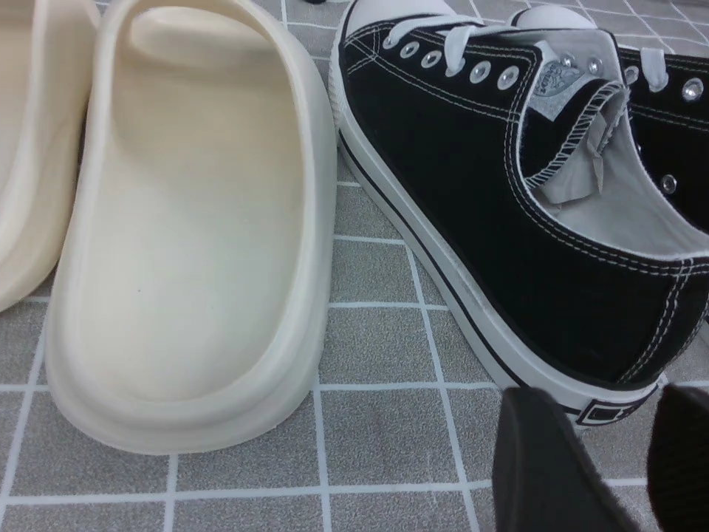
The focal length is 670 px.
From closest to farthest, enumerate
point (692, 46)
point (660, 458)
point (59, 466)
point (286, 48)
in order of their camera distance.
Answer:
point (660, 458), point (59, 466), point (286, 48), point (692, 46)

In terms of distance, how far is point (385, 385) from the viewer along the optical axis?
24.6 cm

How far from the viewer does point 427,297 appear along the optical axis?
282 millimetres

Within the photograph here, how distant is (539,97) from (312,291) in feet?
0.379

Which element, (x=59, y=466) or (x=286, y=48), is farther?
(x=286, y=48)

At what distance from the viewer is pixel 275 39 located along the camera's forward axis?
25.6 centimetres

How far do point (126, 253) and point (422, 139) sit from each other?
0.129m

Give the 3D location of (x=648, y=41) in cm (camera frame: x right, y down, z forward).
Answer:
(23.0, -17.6, 53.0)

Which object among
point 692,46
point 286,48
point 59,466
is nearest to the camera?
point 59,466

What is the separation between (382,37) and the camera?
1.064 ft

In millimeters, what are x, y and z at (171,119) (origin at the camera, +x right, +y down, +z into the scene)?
(-82, -66, 301)

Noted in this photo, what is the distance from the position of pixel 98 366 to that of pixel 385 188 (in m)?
0.151

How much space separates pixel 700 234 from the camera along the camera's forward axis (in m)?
0.234

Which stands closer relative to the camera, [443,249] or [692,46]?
[443,249]

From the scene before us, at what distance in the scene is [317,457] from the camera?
0.221 metres

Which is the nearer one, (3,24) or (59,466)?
(59,466)

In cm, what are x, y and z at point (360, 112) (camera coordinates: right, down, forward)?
(0.3, -7.3, 31.7)

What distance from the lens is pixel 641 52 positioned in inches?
11.93

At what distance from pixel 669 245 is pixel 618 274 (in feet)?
0.172

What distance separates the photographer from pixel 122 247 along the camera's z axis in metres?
0.242

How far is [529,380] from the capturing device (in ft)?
0.774

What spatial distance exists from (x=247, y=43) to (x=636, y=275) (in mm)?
208

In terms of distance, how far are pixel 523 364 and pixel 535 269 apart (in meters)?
0.035
